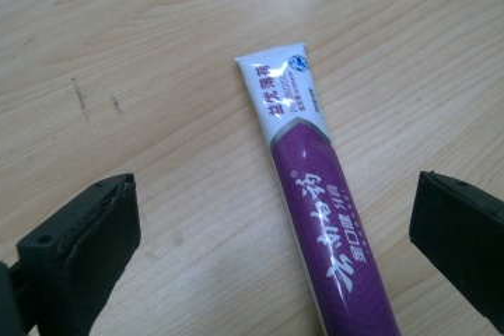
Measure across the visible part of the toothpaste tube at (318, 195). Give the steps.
Actual size: about 3.0 cm
Endpoints: (288, 205), (346, 186)
Size in the image = sqrt((346 - 288)^2 + (205 - 186)^2) = 61 px
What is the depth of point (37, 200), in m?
0.182
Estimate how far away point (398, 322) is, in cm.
13.9
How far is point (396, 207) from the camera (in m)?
0.159
